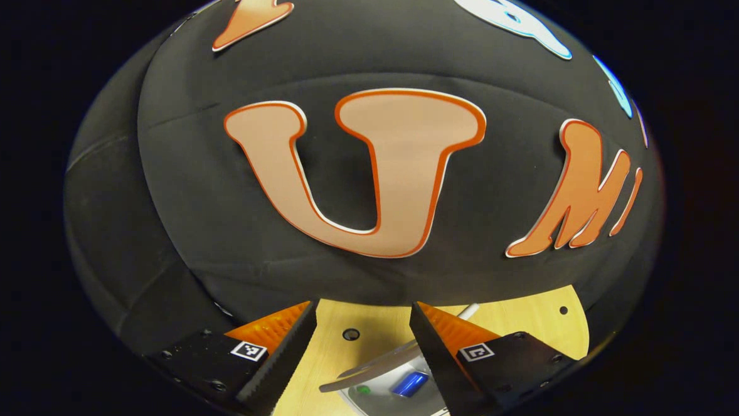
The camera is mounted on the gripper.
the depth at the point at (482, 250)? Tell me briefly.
13.0 inches or so.
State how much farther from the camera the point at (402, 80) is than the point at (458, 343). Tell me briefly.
Estimated 4.5 inches.
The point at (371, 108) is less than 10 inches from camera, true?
Yes
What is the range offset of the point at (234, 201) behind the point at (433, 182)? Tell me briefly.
by 3.3 inches
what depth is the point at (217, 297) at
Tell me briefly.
Roughly 17.9 inches.
